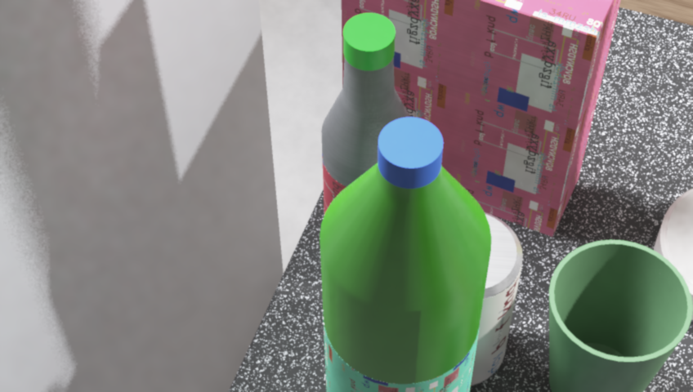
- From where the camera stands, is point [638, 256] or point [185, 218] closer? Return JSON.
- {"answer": "point [638, 256]"}
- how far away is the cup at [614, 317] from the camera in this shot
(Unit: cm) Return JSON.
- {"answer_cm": 84.9}
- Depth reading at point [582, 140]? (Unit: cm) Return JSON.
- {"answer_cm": 88.6}
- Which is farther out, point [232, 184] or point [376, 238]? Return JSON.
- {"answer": "point [232, 184]"}
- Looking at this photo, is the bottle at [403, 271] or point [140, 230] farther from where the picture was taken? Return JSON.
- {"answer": "point [140, 230]"}
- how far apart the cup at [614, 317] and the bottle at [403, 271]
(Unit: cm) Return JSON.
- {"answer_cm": 28.1}
